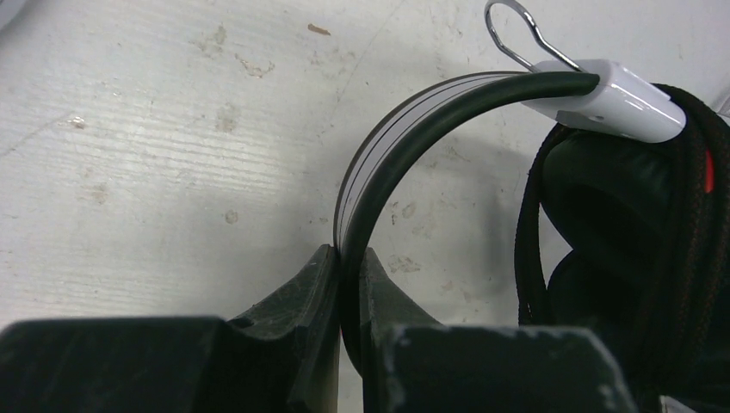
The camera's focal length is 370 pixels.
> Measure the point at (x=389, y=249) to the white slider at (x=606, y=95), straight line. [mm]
about 135 millimeters
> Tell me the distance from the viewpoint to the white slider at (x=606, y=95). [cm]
about 11.2 centimeters
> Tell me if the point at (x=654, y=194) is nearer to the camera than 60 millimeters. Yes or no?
no
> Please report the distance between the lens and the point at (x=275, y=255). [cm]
about 19.7 centimeters
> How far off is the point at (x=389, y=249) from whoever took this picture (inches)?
about 8.6 inches
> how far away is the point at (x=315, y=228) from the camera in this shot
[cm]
about 20.4 centimeters
